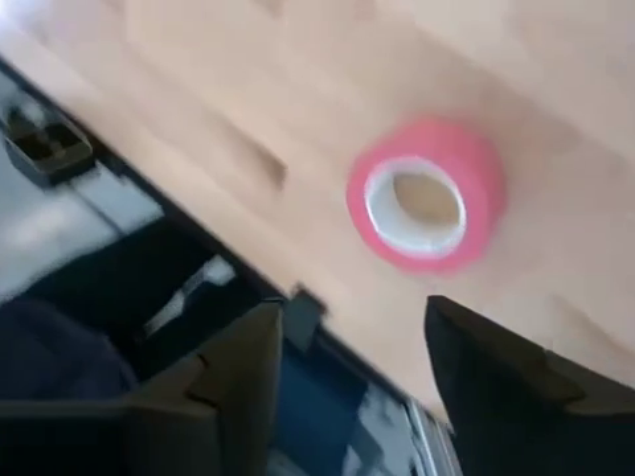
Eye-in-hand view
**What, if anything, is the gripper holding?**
The gripper is not holding anything.

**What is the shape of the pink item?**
The pink item is ring-shaped, with an open centre.

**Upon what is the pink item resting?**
On a light wooden surface.

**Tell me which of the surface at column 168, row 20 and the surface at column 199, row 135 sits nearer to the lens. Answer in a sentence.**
Depth-wise, of the surface at column 168, row 20 and the surface at column 199, row 135, the nearer is the surface at column 168, row 20.

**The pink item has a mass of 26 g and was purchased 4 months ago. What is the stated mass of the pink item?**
The stated mass of the pink item is 26 g.

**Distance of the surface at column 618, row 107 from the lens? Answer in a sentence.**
The surface at column 618, row 107 has a depth from the camera of 145 millimeters.

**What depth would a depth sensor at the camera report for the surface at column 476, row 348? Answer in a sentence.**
Looking through the camera, the surface at column 476, row 348 is about 79 millimeters away.

